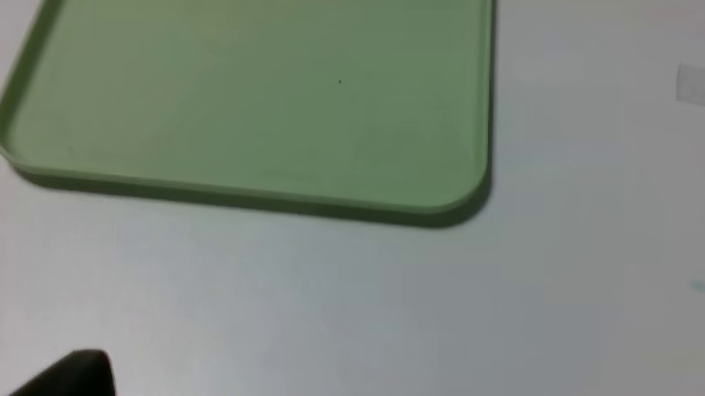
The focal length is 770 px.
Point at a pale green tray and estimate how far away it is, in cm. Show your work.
Pixel: (266, 50)
Edge pixels: (25, 46), (492, 62)
Apparent span = √((492 - 25)² + (62 - 46)²) = 467 px
True span ≈ 26.6 cm
Depth = focal length × true span / apparent span = 770 × 26.6 / 467 = 43.9 cm
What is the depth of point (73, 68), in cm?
43.9
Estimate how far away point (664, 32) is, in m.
0.479
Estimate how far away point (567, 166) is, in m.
0.424
